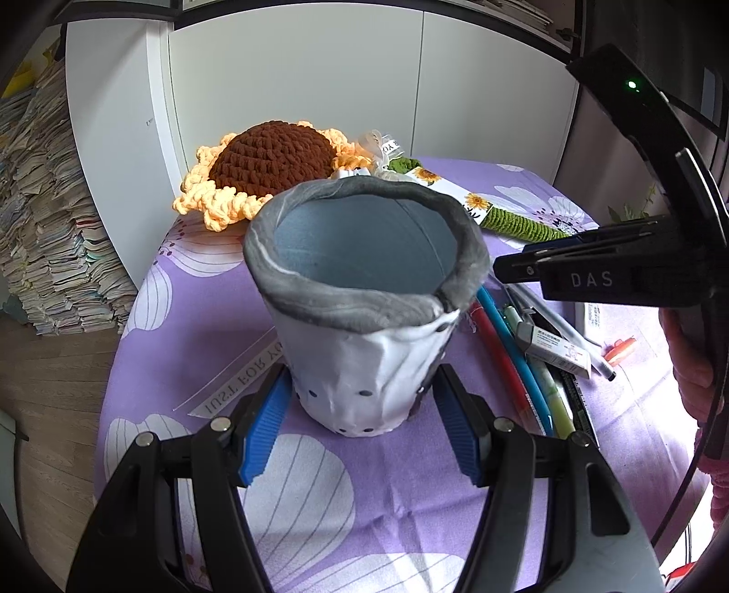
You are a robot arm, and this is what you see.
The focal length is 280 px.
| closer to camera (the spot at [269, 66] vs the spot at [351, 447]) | the spot at [351, 447] |
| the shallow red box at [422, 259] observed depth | not in this picture |
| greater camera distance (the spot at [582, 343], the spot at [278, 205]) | the spot at [582, 343] |
